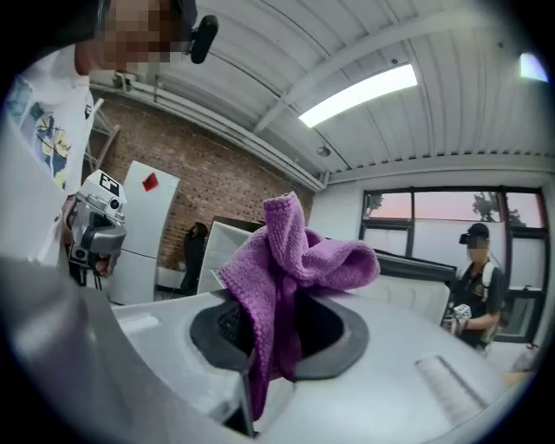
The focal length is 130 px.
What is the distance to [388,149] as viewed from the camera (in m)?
1.39

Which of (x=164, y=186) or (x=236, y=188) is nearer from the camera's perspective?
(x=164, y=186)

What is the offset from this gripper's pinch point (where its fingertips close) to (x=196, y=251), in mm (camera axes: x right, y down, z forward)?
(-877, 293, 1087)

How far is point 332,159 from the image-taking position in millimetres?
2085

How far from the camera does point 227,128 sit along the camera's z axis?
1.46 m

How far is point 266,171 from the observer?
7.076 feet

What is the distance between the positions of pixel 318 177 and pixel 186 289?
2.79 meters

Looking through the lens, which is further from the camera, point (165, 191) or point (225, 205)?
point (225, 205)

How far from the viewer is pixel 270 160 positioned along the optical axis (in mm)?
2035

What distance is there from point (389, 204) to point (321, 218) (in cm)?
128.4

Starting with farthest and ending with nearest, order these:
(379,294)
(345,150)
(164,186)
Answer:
(345,150) > (164,186) > (379,294)

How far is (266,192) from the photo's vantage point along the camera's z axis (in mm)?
2188

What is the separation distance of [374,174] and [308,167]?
3.946 feet

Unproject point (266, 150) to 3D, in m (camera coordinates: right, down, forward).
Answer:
(-0.223, -1.013, 1.802)

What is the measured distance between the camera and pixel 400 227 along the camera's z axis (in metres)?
1.59

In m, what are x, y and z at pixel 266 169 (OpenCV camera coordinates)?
(-0.258, -0.845, 2.154)

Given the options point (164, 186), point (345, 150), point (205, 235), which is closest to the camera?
point (164, 186)

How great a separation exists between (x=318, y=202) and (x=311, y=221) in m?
0.43

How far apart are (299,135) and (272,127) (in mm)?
416

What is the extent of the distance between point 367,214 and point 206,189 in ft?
8.61

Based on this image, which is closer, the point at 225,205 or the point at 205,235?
the point at 205,235

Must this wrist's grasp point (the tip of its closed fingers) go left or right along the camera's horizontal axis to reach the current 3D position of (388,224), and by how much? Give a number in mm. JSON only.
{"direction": "right", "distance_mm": 1696}

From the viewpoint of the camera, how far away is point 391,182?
5.564 feet

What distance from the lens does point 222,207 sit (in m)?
1.78

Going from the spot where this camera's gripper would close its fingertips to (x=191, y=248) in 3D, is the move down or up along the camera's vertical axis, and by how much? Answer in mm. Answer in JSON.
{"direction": "down", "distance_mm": 241}

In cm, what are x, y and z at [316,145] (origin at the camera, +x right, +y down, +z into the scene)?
(53.8, -115.0, 185.3)

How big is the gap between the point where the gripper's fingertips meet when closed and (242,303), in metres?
0.04
